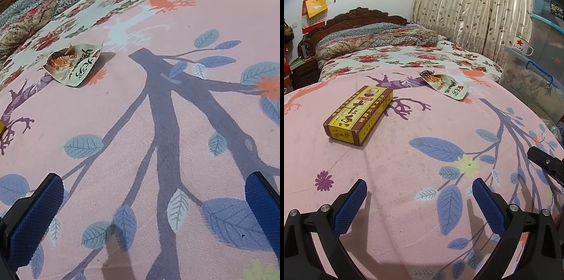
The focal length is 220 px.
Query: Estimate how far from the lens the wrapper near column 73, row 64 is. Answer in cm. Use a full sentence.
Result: The wrapper near column 73, row 64 appears at a camera distance of 30.7 cm.
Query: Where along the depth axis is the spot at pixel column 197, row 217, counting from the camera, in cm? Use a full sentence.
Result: From the viewpoint of this photo, the spot at pixel column 197, row 217 is 11.9 cm away.
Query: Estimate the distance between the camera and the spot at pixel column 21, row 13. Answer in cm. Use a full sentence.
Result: The scene depth at the spot at pixel column 21, row 13 is 138.9 cm.
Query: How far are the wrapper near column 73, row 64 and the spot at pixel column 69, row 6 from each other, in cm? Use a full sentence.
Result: The segment joining the wrapper near column 73, row 64 and the spot at pixel column 69, row 6 has a length of 117.8 cm.
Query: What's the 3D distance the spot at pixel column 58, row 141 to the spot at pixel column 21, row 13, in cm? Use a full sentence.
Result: Between the spot at pixel column 58, row 141 and the spot at pixel column 21, row 13, the distance is 176.6 cm.
